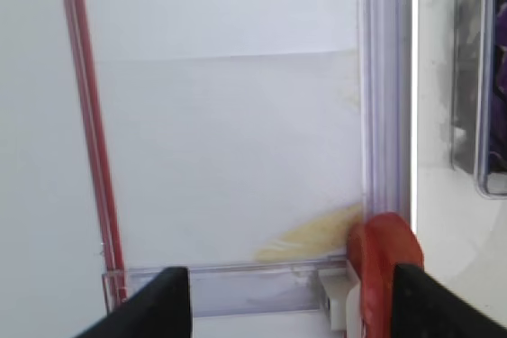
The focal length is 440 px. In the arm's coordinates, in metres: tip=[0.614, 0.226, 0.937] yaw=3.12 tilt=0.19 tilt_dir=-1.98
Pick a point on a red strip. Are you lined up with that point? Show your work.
Red strip: at (76, 17)
Spot straight below the gripper: (270, 190)
Error right in the image ≈ -0.106 m
Error up in the image ≈ 0.100 m
Image right, in the arm's axes = (cos(yaw), sin(yaw)) = (cos(3.12), sin(3.12)) = (-1.000, 0.022)
Image up, in the arm's axes = (-sin(yaw), cos(yaw)) = (-0.022, -1.000)
Move = error right × image right + error up × image up = -0.106 × (-1.000, 0.022) + 0.100 × (-0.022, -1.000) = (0.104, -0.102) m
Target = tip + move = (0.614, 0.226) + (0.104, -0.102) = (0.718, 0.124) m
Distance to move = √(0.104² + (-0.102)²) = 0.146 m
Lined up (within 0.02 m)? 0.146 ≥ 0.02, so no
